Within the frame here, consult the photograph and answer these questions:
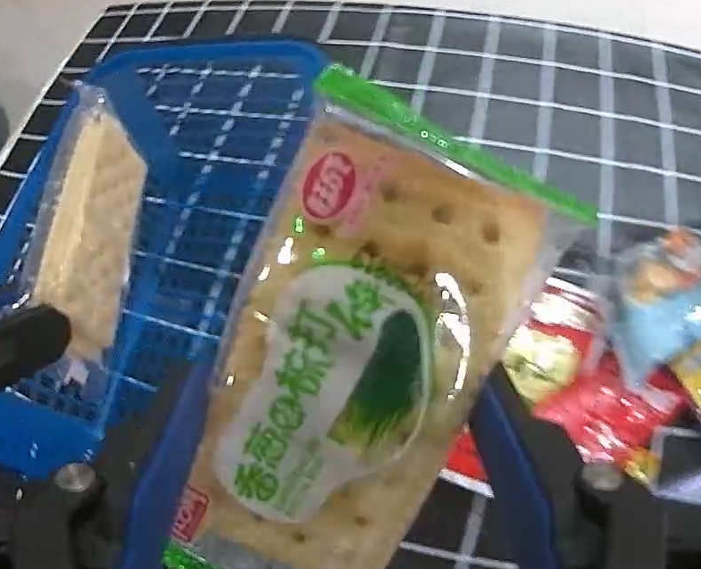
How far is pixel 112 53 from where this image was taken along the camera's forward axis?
20.19 inches

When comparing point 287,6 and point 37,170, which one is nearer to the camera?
point 37,170

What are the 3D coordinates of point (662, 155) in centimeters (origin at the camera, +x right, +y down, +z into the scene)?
(23.7, -9.2, 35.7)

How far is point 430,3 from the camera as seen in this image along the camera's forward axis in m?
1.081

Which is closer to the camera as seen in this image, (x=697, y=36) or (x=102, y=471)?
(x=102, y=471)

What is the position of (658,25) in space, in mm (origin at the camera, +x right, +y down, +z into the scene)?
(680, -544, 955)

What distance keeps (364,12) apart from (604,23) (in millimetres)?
795

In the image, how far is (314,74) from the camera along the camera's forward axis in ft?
0.917

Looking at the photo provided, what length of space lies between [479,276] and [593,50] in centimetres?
40.2

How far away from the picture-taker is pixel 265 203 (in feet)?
1.301

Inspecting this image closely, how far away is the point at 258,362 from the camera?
0.116 meters

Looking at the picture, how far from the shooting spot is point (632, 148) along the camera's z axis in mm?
364

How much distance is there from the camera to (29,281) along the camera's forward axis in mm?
154

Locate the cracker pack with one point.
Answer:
[379,337]

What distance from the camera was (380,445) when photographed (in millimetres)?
113

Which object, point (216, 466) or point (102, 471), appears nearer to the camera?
point (102, 471)

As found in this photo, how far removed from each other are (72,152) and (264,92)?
0.300 m

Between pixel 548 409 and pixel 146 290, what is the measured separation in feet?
0.939
